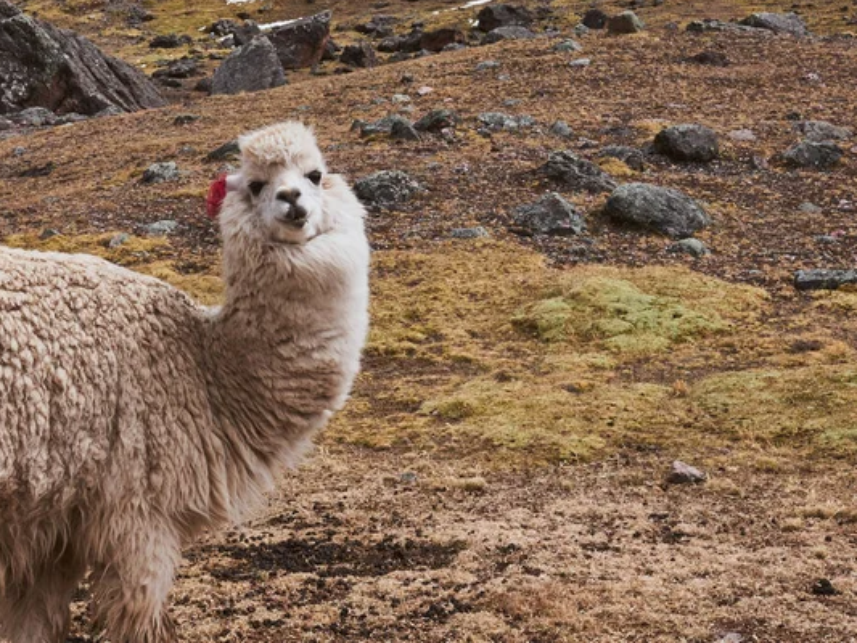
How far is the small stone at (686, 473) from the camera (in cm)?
958.6
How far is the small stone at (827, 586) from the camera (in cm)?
702.7
